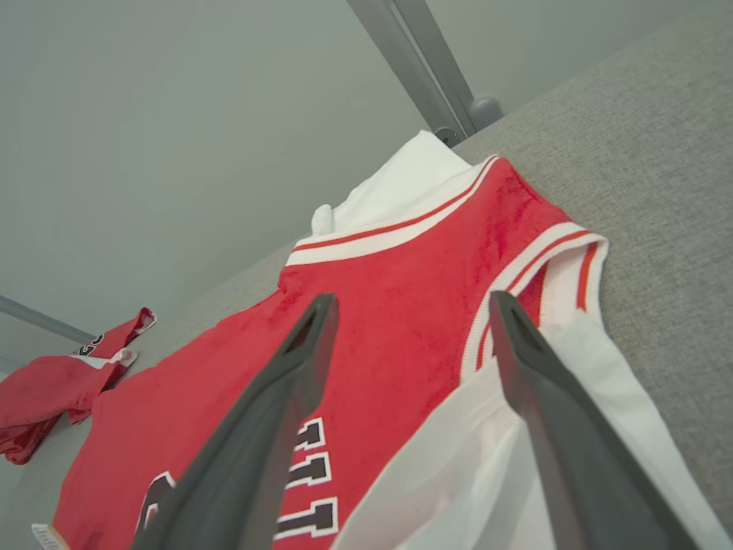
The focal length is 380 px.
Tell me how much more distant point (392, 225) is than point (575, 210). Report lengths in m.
0.064 meters
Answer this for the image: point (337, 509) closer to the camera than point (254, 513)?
No
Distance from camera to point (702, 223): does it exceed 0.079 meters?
Yes
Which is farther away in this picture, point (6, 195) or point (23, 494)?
Point (6, 195)
